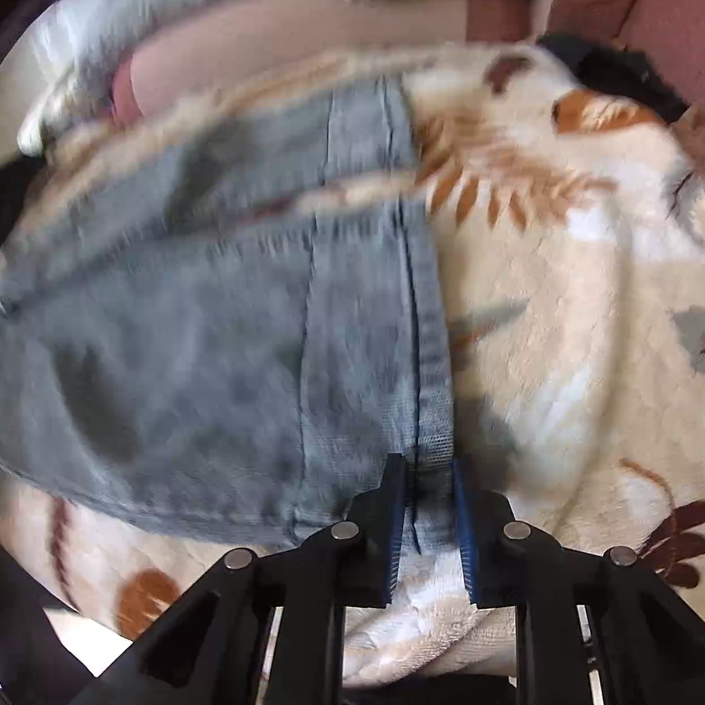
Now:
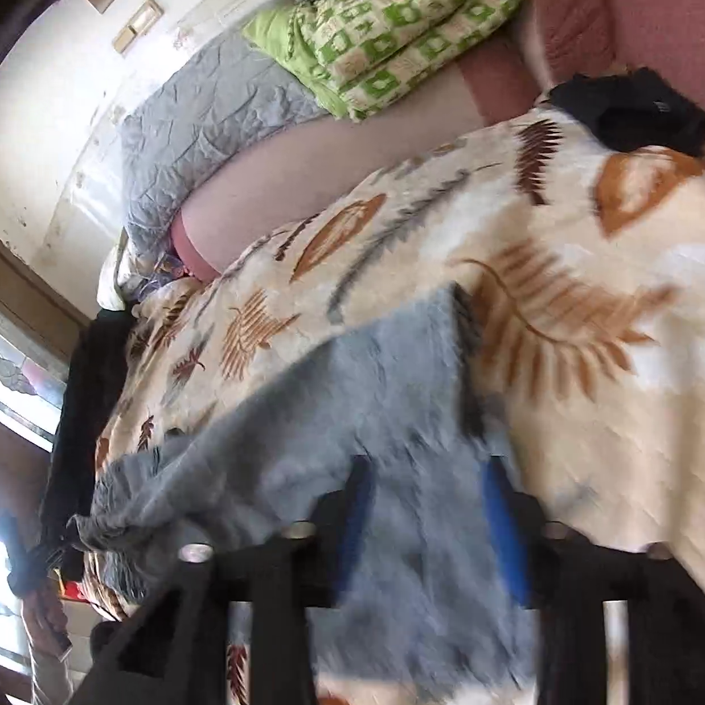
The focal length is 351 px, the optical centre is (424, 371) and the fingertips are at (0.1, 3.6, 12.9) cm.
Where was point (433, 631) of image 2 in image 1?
[305, 460]
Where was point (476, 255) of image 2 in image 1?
[432, 103]
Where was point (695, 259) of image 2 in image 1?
[640, 174]
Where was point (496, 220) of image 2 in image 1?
[457, 90]
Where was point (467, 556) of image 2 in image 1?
[362, 356]
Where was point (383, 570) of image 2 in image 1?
[247, 371]
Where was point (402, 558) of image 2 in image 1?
[275, 356]
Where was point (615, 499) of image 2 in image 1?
[551, 323]
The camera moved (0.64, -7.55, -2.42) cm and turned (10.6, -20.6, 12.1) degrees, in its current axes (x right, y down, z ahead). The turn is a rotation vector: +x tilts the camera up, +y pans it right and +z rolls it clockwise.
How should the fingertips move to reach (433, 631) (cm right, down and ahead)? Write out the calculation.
In image 1: (305, 460)
Lens distortion: too large to triangulate
Depth by eye ≈ 14.5 cm
Right of the camera ≈ 0.5 cm
Down from the camera ≈ 13.4 cm
Offset = (right, down, depth) − fingertips = (0.5, 13.4, 14.5) − (0.1, 3.6, 12.9) = (0.4, 9.8, 1.6) cm
Between the fingers? no
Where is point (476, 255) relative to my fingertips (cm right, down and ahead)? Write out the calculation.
In image 1: (432, 103)
Lens distortion: too large to triangulate
Depth by eye ≈ 25.9 cm
Right of the camera ≈ 4.1 cm
Down from the camera ≈ -9.0 cm
Offset = (right, down, depth) − fingertips = (4.1, -9.0, 25.9) − (0.1, 3.6, 12.9) = (4.0, -12.6, 13.0) cm
Between the fingers? no
